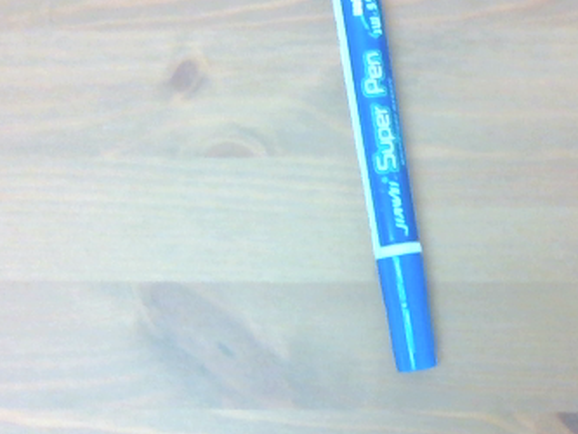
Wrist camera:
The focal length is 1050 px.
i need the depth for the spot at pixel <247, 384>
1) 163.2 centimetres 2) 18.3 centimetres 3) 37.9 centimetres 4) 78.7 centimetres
3)
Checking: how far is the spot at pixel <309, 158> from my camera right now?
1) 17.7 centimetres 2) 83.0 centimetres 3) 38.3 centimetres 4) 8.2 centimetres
3)
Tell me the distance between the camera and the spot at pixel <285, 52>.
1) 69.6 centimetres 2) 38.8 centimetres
2)
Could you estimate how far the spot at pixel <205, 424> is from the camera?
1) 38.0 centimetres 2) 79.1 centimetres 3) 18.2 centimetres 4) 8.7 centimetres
1)
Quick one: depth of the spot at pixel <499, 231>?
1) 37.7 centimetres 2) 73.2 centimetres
1)
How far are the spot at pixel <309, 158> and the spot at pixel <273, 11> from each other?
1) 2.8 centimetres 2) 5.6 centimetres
2)
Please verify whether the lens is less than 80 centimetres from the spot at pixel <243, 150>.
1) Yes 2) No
1)
